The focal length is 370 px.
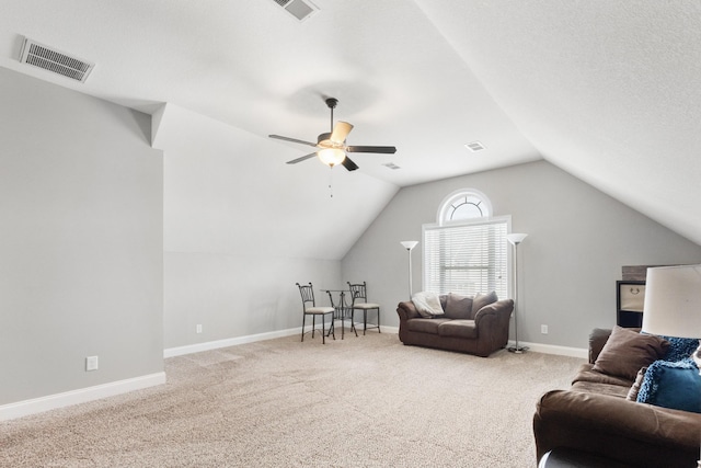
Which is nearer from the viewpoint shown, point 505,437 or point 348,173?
point 505,437

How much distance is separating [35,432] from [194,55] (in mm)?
3177

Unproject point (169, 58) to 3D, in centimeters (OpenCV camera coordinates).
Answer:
(-147, -142, 303)

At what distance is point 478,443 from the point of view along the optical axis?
105 inches

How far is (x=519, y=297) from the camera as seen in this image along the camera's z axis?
5867mm

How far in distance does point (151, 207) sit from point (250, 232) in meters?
2.12

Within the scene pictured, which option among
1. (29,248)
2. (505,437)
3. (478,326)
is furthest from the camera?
(478,326)

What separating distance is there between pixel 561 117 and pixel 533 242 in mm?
3244

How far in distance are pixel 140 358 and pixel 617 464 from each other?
4100mm

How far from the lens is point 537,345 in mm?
5621

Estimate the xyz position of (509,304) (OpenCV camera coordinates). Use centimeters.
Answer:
(240, 106, 564)

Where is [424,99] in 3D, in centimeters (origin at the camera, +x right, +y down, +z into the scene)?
(73, -133, 369)

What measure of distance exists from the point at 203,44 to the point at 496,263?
17.2 feet

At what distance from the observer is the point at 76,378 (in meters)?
3.50

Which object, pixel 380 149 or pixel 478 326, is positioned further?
pixel 478 326

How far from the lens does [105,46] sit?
2844mm

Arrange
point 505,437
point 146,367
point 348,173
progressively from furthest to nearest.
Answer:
1. point 348,173
2. point 146,367
3. point 505,437

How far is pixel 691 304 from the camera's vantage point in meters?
1.41

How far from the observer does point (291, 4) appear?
2.36m

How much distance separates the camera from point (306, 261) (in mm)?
7551

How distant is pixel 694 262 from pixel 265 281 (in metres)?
6.15

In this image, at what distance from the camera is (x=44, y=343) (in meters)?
3.31

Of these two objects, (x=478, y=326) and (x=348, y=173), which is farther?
(x=348, y=173)
